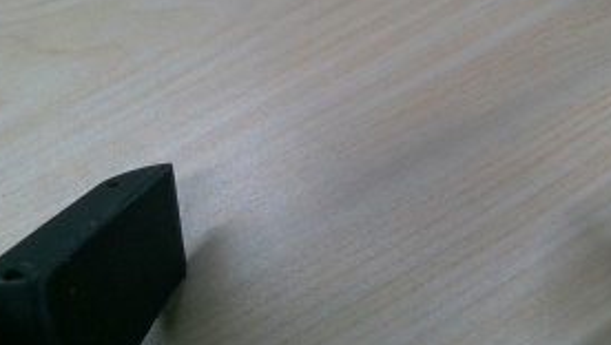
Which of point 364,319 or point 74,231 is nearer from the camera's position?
point 74,231

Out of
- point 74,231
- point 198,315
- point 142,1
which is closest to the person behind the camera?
point 74,231

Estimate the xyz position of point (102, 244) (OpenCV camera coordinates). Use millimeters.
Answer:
(-30, 11, 75)

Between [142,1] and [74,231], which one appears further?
[142,1]

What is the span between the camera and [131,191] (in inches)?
3.37

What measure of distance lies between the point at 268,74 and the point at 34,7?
87 millimetres

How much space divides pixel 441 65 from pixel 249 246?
0.082 m

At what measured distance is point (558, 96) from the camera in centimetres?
14.3

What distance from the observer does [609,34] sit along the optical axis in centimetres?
15.0

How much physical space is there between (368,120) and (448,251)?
4.6 centimetres

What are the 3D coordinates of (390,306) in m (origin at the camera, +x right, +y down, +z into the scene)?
(0.023, 0.035, 0.126)

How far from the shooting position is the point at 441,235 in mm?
132

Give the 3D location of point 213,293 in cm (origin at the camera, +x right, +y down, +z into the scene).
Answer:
(-2.3, 3.1, 12.7)

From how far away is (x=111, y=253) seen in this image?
0.254ft

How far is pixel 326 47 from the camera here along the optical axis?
0.157 m

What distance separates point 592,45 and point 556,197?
0.058 meters

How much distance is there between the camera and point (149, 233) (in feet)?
0.290

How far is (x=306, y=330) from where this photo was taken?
4.98 inches

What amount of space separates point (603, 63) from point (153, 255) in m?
0.146

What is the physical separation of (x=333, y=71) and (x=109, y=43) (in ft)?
0.245

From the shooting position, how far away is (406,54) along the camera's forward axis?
0.504ft

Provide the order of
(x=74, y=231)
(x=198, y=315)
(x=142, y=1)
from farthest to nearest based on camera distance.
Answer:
(x=142, y=1), (x=198, y=315), (x=74, y=231)
